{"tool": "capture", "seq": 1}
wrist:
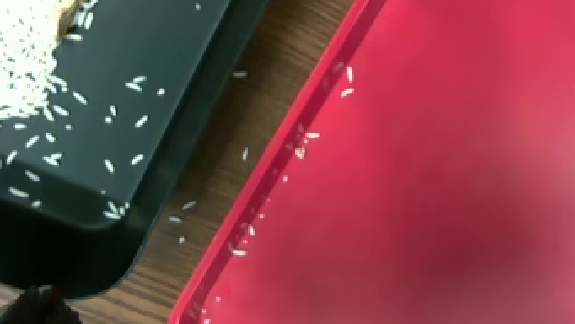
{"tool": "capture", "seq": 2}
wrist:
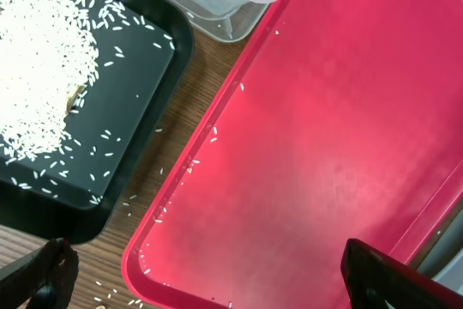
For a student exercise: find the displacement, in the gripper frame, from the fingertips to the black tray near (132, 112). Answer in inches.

left 2.5, up 0.2, forward 5.9

